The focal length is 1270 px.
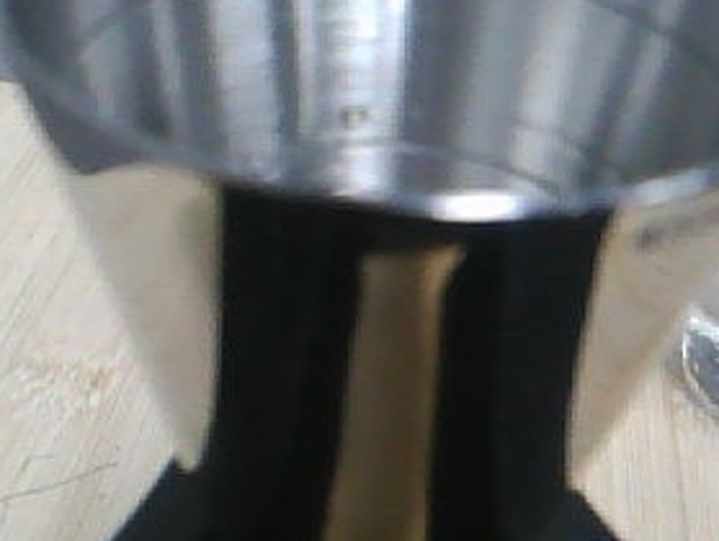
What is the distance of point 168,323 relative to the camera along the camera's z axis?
0.066 metres

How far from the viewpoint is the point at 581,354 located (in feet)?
0.209

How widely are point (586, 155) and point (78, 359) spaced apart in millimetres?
166

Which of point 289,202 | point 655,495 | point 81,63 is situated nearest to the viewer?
point 289,202

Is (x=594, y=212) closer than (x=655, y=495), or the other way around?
(x=594, y=212)

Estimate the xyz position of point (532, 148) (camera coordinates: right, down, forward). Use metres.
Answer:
(0.012, -0.009, 0.091)

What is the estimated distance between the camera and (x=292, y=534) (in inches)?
3.05

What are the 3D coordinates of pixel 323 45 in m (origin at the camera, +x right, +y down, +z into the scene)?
(-0.003, -0.016, 0.091)

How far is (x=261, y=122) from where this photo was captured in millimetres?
91

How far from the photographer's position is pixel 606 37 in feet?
0.282

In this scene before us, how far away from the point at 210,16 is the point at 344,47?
10 mm

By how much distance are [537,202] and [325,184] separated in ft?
0.134

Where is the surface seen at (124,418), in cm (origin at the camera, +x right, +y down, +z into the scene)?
(-4.1, 2.6, 22.6)

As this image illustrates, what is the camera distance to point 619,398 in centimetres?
7.3

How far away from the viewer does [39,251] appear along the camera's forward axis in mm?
263

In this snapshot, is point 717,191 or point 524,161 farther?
point 524,161

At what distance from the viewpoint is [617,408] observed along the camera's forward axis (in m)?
0.076

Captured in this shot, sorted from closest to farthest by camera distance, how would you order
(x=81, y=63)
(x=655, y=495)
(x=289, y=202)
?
1. (x=289, y=202)
2. (x=81, y=63)
3. (x=655, y=495)

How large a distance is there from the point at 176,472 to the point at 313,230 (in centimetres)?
5.1

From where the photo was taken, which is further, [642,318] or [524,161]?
[524,161]

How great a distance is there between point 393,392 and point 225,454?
0.050 ft

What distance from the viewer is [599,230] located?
5.6 centimetres
